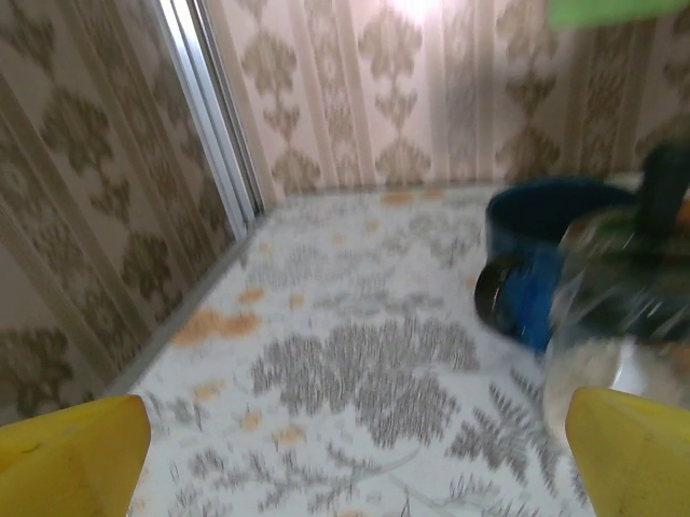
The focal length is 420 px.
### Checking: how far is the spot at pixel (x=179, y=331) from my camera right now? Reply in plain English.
Relative to the camera, the spot at pixel (x=179, y=331) sits at a depth of 35.3 centimetres.

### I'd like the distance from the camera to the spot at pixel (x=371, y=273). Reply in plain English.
The spot at pixel (x=371, y=273) is at a depth of 37.4 centimetres.

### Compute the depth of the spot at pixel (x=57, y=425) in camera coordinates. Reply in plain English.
Relative to the camera, the spot at pixel (x=57, y=425) sits at a depth of 7.6 centimetres.

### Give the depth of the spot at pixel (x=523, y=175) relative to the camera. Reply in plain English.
The spot at pixel (x=523, y=175) appears at a camera distance of 48.3 centimetres.

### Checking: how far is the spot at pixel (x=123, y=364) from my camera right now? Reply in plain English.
The spot at pixel (x=123, y=364) has a depth from the camera of 39.1 centimetres.

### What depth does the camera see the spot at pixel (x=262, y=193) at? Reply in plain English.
The spot at pixel (x=262, y=193) sits 57.9 centimetres from the camera.

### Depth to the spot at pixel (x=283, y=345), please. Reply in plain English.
Looking through the camera, the spot at pixel (x=283, y=345) is about 31.3 centimetres away.

